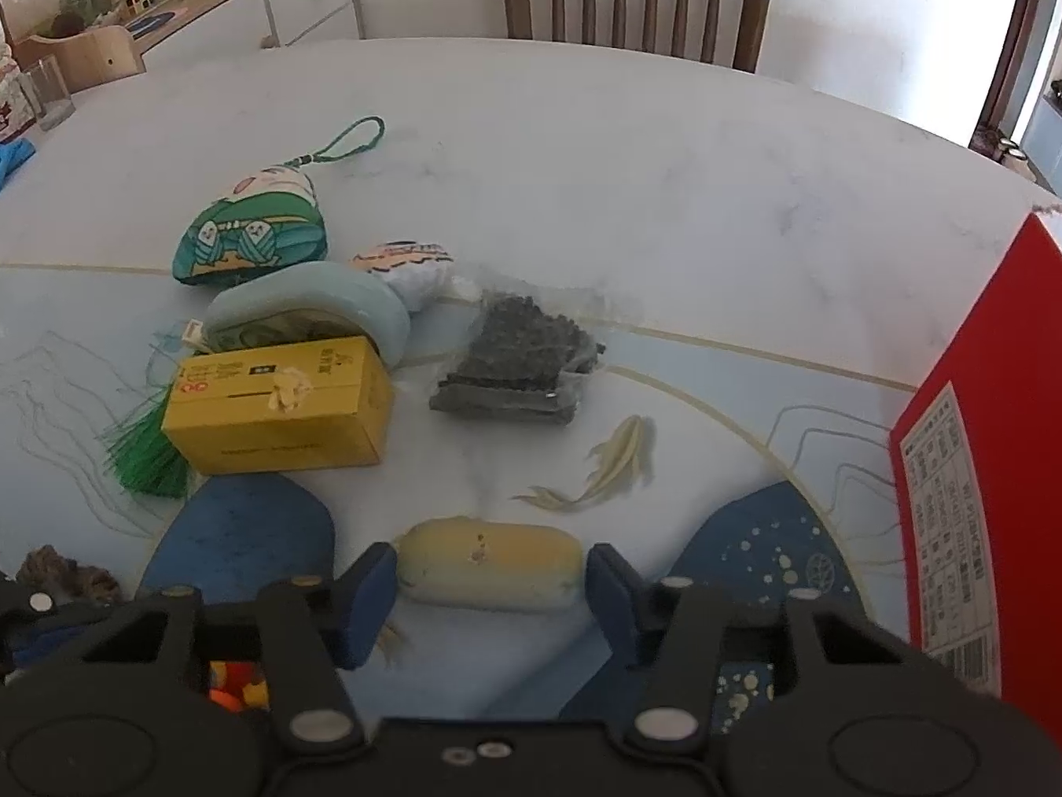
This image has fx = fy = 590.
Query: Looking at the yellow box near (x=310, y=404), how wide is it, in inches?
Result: 1.6in
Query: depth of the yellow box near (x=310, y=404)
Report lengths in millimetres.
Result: 171mm
